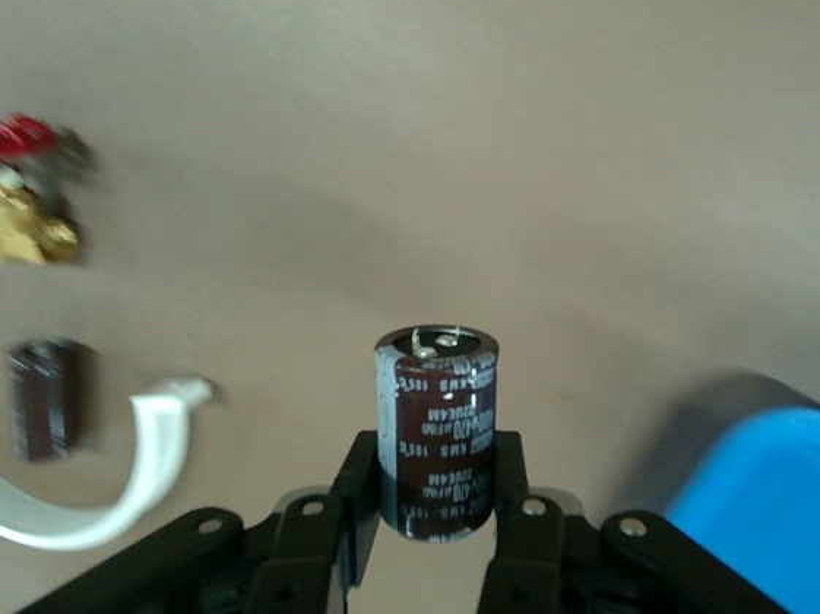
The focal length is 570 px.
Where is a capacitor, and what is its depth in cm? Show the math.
Position in the image: (439, 429)
Opposite edges: (436, 325), (436, 541)
Apparent span = 541 - 325 = 216 px
True span: about 5.2 cm
Depth = focal length * true span / apparent span = 570 * 5.2 / 216 = 13.7 cm
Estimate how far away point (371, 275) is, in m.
0.285
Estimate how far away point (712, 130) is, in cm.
25.0
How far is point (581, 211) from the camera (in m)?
0.265
